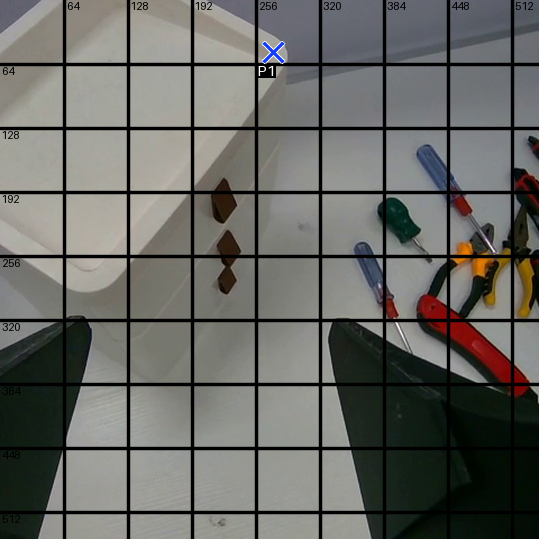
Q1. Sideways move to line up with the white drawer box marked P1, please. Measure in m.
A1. right: 0.044

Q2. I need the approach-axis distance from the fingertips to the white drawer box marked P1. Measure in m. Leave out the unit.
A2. 0.288

